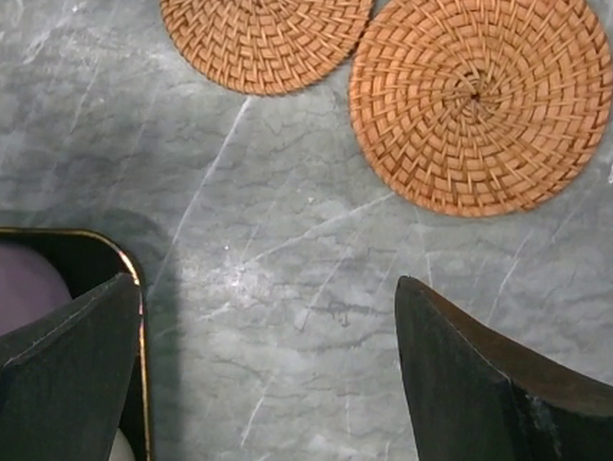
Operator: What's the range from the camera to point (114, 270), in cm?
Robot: 28.0 cm
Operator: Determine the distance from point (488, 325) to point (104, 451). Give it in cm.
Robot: 18.7 cm
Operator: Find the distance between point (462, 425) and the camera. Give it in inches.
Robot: 3.6 in
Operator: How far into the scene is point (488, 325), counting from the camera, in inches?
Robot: 10.2 in
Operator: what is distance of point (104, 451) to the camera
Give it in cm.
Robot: 11.9 cm
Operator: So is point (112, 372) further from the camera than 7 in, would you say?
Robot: no
